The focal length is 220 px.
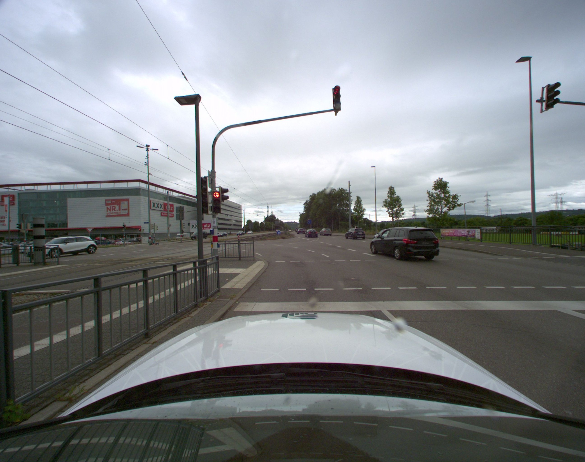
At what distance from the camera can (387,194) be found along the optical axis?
3609cm

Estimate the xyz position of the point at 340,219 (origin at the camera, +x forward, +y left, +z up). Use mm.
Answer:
(65039, -12960, 2945)

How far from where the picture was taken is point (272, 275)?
24.9 feet

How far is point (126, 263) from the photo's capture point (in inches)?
439

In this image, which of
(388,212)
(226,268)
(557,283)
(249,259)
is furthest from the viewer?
(388,212)

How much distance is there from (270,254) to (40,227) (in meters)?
12.0

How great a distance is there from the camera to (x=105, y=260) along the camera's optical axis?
1271 cm

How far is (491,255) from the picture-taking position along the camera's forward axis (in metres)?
11.6

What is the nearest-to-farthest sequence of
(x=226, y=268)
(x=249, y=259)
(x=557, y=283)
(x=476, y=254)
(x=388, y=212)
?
1. (x=557, y=283)
2. (x=226, y=268)
3. (x=249, y=259)
4. (x=476, y=254)
5. (x=388, y=212)

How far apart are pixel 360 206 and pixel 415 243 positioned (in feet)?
128

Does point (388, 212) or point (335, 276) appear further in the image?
point (388, 212)

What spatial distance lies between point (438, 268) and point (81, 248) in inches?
1030

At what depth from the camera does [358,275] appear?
24.0ft

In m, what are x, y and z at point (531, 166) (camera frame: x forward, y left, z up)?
(14.30, -15.33, 4.07)

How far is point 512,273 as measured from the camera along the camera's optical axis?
713cm

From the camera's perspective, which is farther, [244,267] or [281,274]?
[244,267]

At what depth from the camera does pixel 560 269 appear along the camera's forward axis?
25.2 feet

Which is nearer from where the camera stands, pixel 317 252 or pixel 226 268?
pixel 226 268

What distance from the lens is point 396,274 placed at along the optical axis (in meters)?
7.31

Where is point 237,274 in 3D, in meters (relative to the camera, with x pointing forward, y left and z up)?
(7.57, 2.06, -1.53)

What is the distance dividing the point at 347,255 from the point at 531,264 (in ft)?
25.0

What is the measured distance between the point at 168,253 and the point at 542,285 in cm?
1832

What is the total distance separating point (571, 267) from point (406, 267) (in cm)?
583
